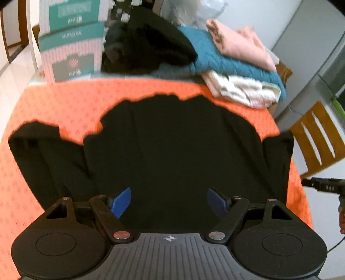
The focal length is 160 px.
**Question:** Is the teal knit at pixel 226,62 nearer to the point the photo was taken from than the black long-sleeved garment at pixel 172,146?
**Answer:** No

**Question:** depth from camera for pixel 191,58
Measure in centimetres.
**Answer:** 35.4 cm.

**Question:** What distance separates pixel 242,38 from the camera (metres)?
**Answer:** 0.359 m or so.

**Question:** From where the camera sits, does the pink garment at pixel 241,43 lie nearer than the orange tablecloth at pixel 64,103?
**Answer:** No

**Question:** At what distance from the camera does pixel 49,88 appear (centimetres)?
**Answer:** About 30.3 cm.

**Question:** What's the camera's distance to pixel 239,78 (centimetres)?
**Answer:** Maybe 41.5 cm.

